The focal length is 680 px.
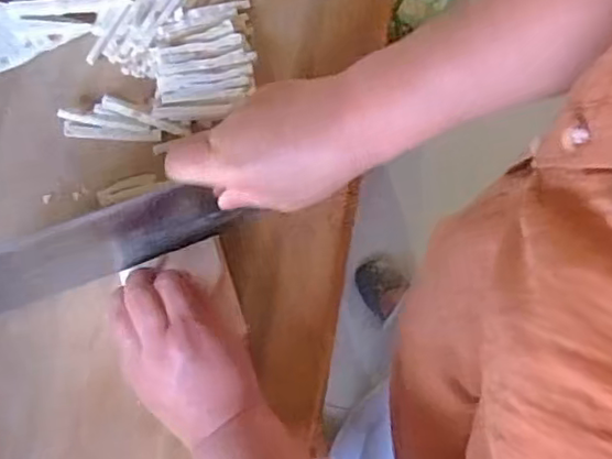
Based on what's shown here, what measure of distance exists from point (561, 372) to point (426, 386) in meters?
0.200

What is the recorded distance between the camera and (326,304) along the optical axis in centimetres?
52.7

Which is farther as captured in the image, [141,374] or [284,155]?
[141,374]

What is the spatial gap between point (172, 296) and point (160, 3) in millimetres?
249

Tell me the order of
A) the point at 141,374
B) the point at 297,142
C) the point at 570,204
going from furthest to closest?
the point at 141,374, the point at 297,142, the point at 570,204

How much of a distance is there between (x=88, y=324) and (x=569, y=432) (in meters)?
0.361

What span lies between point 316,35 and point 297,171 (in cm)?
20.3

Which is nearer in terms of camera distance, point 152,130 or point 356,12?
point 152,130

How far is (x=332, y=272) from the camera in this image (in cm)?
52.6

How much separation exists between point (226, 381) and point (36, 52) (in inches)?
12.45

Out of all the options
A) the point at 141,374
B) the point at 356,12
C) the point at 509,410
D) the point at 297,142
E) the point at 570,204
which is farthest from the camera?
the point at 356,12

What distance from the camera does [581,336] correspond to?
21.2cm

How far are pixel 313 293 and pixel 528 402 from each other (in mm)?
310

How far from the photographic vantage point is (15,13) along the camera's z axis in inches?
21.11

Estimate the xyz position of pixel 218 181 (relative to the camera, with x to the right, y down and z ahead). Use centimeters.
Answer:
(-5.2, -2.9, 40.2)

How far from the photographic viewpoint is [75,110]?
52.1 cm

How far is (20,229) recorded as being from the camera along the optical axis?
19.65 inches

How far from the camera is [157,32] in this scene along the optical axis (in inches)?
21.08

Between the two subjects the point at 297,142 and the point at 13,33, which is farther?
the point at 13,33

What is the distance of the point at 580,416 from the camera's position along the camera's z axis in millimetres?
201

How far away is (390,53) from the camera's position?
38.2 cm

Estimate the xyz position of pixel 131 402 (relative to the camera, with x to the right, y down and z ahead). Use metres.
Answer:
(-0.123, 0.123, 0.472)

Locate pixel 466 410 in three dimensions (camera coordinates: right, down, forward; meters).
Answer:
(0.083, 0.095, 0.377)
